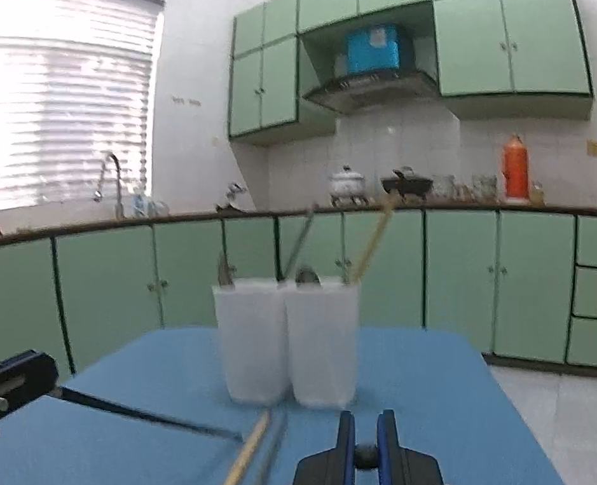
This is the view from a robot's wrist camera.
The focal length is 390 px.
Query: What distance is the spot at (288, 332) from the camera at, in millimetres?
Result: 373 mm
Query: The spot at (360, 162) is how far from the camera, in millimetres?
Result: 2618 mm
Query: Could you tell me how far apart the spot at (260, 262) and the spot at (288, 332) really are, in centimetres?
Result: 191.9 cm
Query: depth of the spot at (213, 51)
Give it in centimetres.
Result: 261.8 cm
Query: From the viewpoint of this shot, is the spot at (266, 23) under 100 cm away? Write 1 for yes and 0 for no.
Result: 0
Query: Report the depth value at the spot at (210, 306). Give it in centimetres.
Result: 194.7 cm
